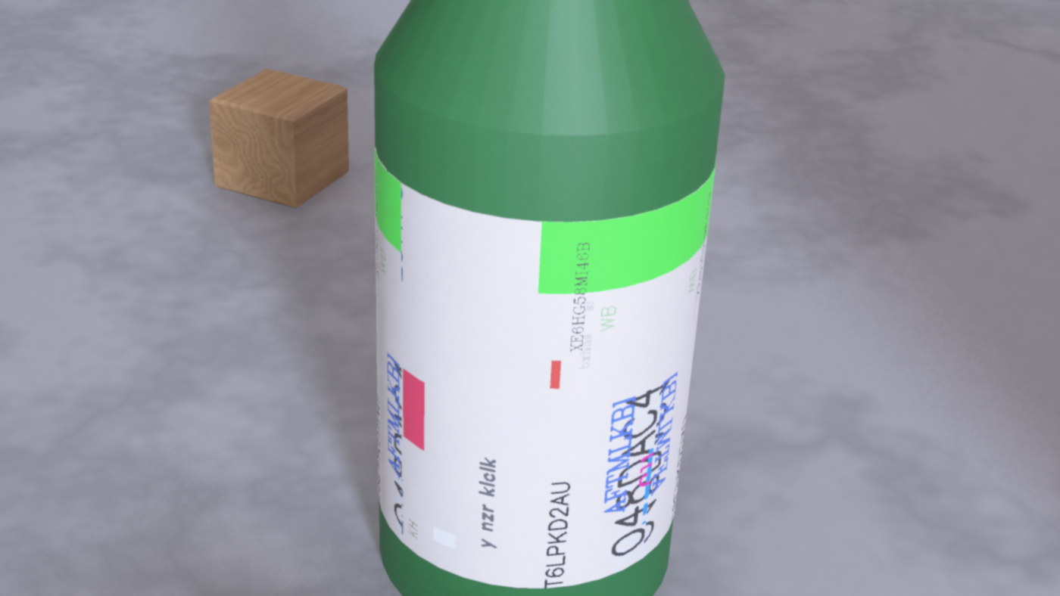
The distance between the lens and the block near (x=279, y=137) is 18.0 inches.
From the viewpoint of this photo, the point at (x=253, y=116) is 18.0 inches away.
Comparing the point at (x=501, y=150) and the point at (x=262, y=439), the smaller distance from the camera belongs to the point at (x=501, y=150).
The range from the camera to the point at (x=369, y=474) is 13.7 inches.
